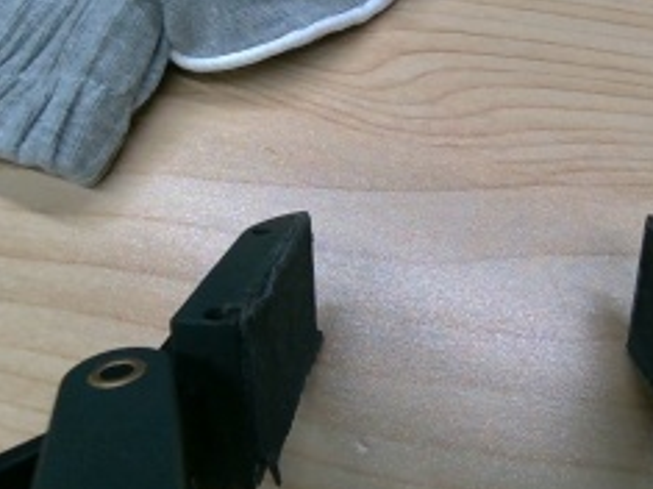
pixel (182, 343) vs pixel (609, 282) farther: Pixel (609, 282).
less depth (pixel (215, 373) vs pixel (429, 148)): Pixel (215, 373).
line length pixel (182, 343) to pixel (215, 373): 0.5 cm.
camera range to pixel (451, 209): 11.7 cm.
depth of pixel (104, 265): 12.2 cm.
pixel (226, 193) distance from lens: 12.6 cm.
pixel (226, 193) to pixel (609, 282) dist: 7.7 cm.
